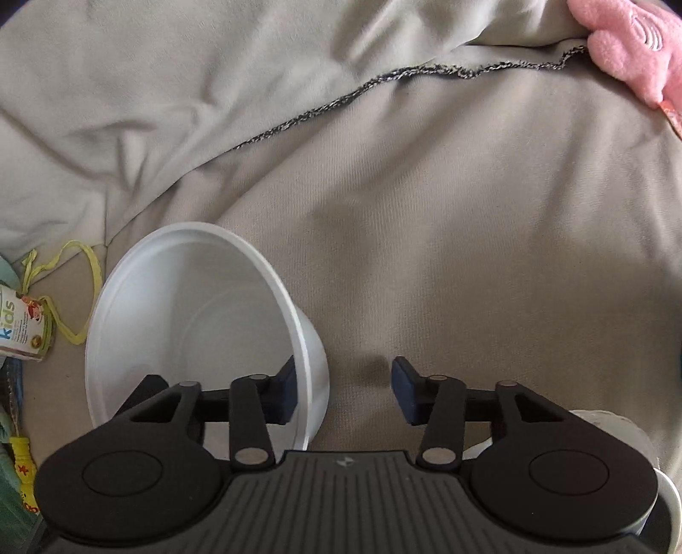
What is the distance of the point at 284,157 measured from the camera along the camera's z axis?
8.92 inches

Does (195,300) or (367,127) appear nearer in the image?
(195,300)

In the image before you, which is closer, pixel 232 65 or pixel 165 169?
pixel 232 65

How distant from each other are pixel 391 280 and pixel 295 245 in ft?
0.218

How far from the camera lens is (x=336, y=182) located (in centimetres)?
20.9

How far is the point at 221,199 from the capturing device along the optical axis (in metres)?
0.232

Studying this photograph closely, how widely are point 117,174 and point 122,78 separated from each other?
12.7 cm

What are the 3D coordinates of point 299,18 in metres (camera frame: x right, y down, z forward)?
(-0.036, -0.206, 0.180)

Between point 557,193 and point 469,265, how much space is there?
8.7 centimetres

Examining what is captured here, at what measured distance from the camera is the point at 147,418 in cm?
6.7

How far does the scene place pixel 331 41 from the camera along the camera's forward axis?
20.6 centimetres

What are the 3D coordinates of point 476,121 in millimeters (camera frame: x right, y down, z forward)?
(95, -121, 199)

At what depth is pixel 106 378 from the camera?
0.468 feet

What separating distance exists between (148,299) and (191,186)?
12.8 cm

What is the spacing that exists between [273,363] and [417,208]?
0.124 meters

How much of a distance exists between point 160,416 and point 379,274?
0.463 feet

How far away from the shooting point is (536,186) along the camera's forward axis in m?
0.181

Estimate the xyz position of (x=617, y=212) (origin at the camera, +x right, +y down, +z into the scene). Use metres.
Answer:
(0.194, -0.053, 0.163)

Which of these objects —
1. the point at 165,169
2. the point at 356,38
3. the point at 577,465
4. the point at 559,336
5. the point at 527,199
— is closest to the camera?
the point at 577,465

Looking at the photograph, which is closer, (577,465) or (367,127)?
(577,465)

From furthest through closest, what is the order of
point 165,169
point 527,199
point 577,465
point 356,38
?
point 165,169
point 356,38
point 527,199
point 577,465

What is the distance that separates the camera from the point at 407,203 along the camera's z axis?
19.1 centimetres

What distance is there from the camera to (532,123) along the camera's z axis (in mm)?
192
